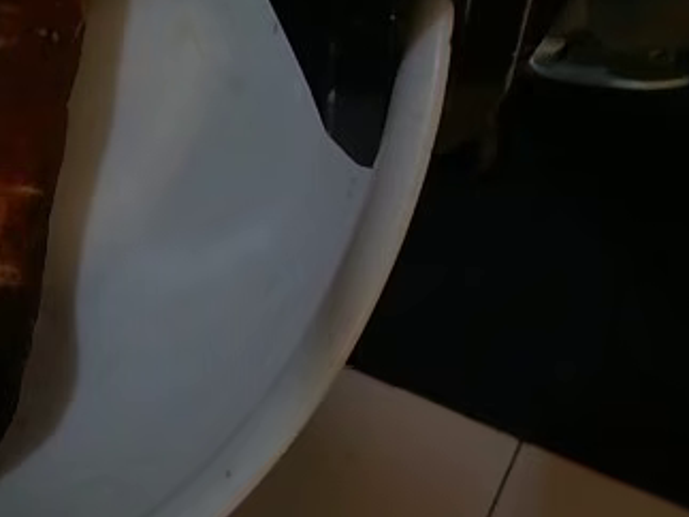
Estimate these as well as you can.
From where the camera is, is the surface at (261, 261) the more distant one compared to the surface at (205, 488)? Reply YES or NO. YES.
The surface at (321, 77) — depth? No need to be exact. I'd say 8 centimetres.
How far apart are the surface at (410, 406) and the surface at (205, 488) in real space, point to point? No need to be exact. It's about 62 centimetres.
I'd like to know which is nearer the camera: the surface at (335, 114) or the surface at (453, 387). The surface at (335, 114) is closer.
